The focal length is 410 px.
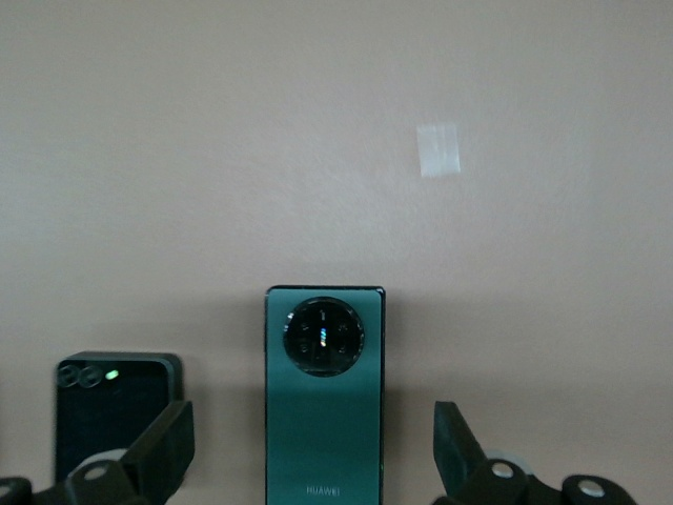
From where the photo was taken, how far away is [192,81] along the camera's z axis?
0.25 meters

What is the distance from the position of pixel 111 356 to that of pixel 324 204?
15.7 cm

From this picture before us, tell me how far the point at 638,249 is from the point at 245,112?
9.98 inches

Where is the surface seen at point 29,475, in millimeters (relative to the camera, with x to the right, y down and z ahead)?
(-200, 141, 262)

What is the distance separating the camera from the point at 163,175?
0.826 ft

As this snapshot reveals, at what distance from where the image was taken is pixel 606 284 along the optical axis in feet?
0.81

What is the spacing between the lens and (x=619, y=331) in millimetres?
247

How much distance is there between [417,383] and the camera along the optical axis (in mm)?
252

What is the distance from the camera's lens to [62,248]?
0.840 feet

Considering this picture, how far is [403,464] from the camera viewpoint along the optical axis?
0.833 ft

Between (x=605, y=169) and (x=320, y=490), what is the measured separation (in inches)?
9.93

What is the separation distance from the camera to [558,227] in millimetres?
246

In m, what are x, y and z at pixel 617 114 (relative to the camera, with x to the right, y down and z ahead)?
(0.167, -0.086, 0.242)

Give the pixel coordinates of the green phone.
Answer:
[324, 411]

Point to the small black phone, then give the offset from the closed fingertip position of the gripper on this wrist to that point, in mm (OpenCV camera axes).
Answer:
(106, 416), offset (-126, 31, 72)

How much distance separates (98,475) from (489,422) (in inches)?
8.64
